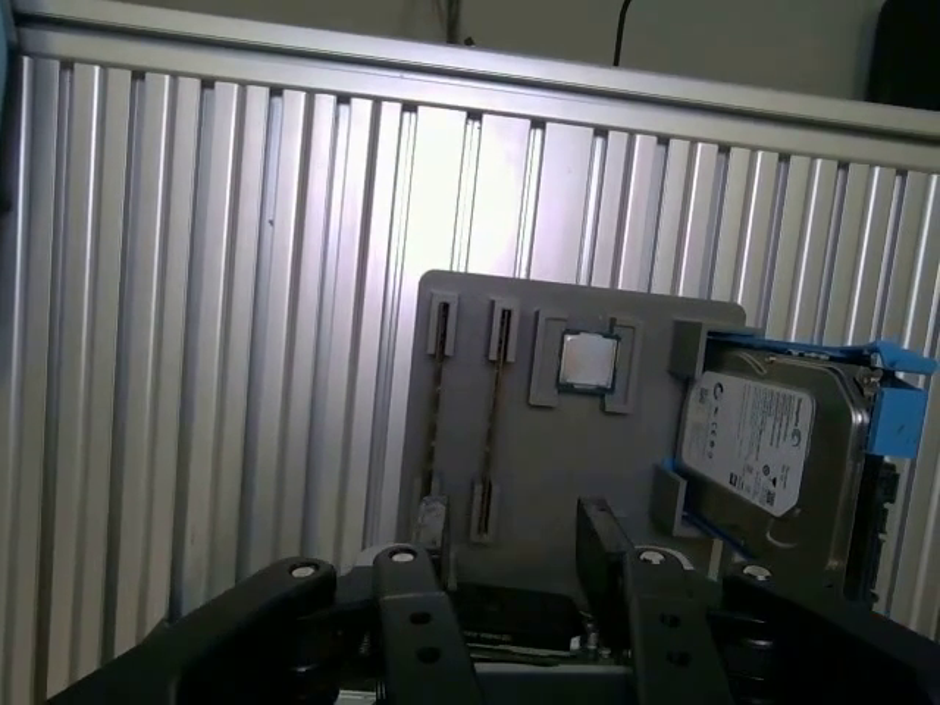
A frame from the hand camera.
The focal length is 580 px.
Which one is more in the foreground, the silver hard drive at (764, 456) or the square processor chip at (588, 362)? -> The silver hard drive.
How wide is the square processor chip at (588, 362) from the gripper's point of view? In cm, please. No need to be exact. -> ~3 cm.
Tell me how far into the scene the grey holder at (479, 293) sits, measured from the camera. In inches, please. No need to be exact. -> ~14 in.
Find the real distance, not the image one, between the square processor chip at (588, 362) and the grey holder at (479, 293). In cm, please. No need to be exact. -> ~8 cm.
